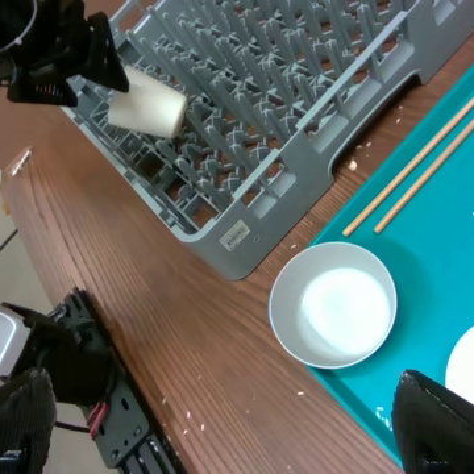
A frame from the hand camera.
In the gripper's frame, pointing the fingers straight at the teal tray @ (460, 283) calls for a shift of 0.217 metres to the right and 0.131 metres down.
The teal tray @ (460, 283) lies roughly 0.368 metres from the fingertips.
